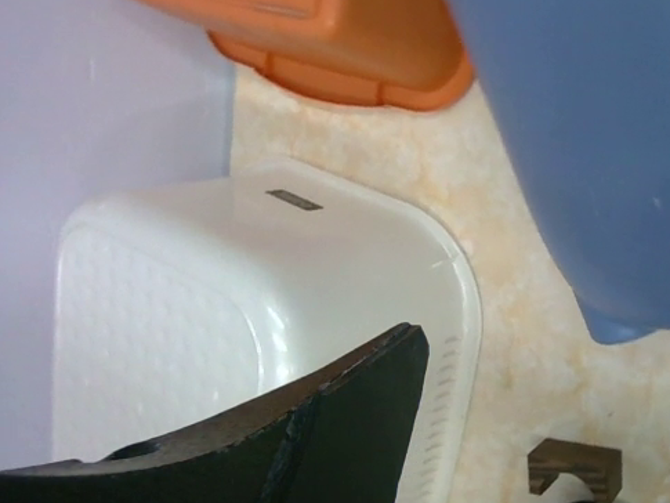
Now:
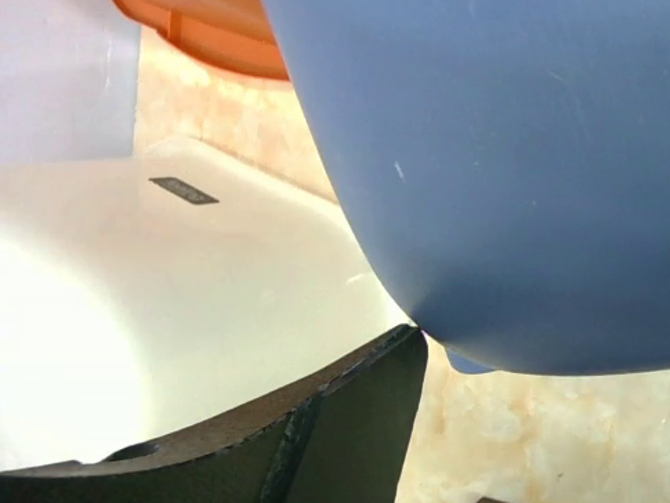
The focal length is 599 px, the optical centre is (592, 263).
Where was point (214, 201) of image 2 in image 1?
[320, 207]
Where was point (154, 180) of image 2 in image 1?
[270, 192]
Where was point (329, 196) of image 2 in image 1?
[414, 201]
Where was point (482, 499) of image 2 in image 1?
[546, 440]
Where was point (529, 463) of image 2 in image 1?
[584, 407]
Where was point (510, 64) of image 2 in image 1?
[631, 117]
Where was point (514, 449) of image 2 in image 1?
[571, 396]
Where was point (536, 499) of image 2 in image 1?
[591, 435]
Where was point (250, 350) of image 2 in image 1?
[368, 321]
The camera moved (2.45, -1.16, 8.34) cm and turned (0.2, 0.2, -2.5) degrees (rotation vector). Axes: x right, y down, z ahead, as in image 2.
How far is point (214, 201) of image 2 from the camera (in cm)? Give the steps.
In image 1: (320, 207)
Lens distortion: small
With the camera's turn undone = (320, 207) rotated by (-0.2, -0.2, 2.5) degrees = (320, 197)
Parallax in x = 320 - 214 = 106 px
Pixels from centre = 320 - 592 = -272 px
Depth = (focal length * move right - pixels from centre * move ahead) / parallax = (599 * 2.45 - (-272) * 8.34) / 106 = (1467.55 - (-2268.48)) / 106 = 3736.03 / 106 = 35.2 cm
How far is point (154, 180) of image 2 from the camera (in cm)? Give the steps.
In image 1: (270, 192)
Lens distortion: too large to triangulate
Estimated depth: about 35.5 cm
